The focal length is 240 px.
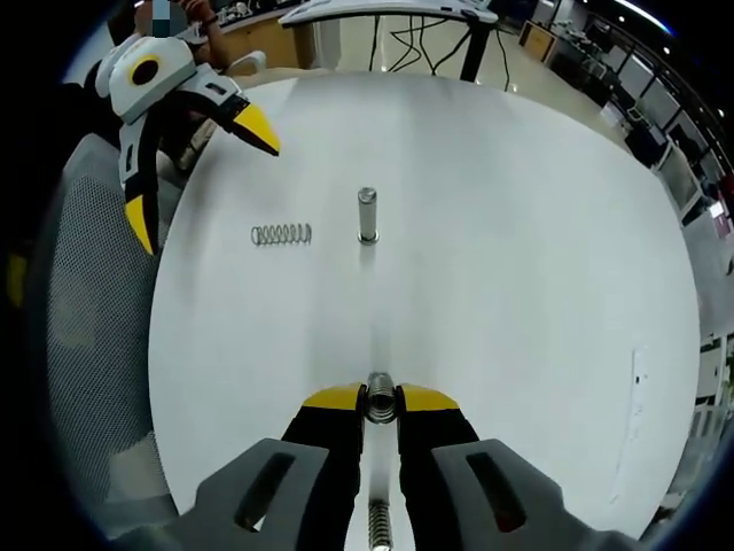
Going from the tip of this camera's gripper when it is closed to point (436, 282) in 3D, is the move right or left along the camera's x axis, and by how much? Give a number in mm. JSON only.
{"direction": "right", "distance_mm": 43}

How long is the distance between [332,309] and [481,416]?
0.477 feet

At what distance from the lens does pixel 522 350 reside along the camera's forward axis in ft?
0.56

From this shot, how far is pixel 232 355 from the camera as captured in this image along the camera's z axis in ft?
0.55

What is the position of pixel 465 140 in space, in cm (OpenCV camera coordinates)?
(10.5, -16.5, 23.8)

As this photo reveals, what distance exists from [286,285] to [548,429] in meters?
0.27

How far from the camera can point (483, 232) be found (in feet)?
0.66

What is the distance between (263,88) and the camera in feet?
0.92

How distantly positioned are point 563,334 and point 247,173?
0.36m

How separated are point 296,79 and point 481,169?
33.1cm

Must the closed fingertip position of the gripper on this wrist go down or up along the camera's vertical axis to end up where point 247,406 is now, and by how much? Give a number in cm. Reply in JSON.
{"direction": "down", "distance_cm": 3.9}

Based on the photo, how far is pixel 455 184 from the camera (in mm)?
217

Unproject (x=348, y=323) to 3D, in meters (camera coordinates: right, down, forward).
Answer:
(-0.021, 0.031, 0.177)

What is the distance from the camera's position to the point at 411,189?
0.21 metres

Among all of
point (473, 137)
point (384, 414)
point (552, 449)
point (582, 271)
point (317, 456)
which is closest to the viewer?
point (317, 456)

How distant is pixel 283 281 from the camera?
0.19 meters

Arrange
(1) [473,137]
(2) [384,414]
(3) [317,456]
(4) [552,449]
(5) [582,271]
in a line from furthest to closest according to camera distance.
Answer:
1. (1) [473,137]
2. (5) [582,271]
3. (4) [552,449]
4. (2) [384,414]
5. (3) [317,456]

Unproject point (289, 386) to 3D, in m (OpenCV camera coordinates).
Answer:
(-0.065, 0.079, 0.162)

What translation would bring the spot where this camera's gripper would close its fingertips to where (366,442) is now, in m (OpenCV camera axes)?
(-0.011, 0.058, 0.026)

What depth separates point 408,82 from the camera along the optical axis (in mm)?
279

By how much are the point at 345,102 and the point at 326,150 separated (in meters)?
0.10

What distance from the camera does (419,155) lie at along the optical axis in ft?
0.74

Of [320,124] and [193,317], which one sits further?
[320,124]

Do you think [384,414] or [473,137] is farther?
[473,137]

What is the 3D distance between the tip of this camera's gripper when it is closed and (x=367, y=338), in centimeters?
5.4

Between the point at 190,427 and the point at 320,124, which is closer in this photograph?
the point at 190,427

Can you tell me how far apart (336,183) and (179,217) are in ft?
0.63
